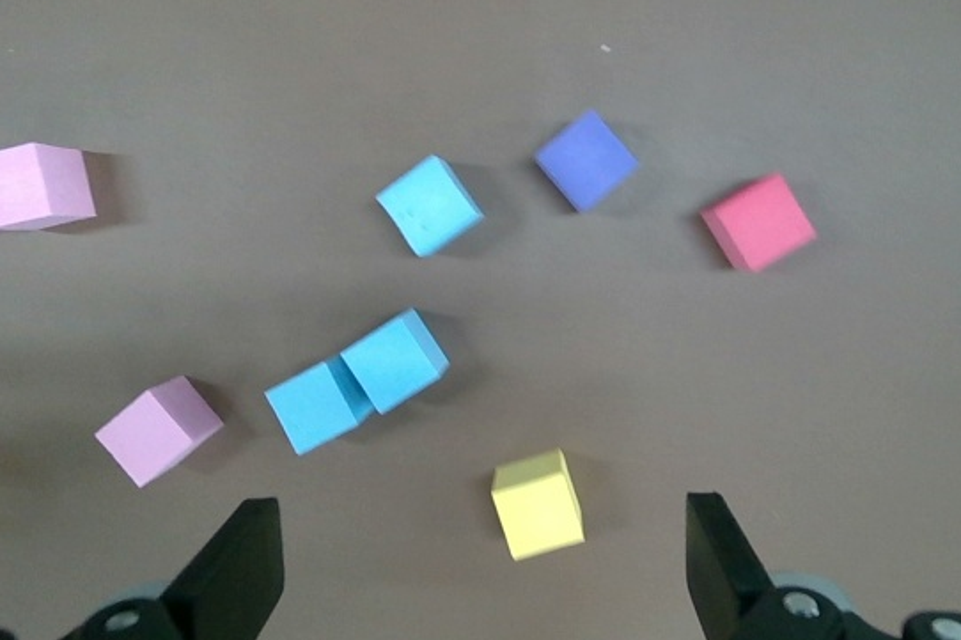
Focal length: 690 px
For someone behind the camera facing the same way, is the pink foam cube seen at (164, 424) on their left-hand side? yes
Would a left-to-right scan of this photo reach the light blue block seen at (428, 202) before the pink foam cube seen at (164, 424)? no
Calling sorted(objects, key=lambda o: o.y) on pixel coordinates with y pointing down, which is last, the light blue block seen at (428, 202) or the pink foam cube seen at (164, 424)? the pink foam cube
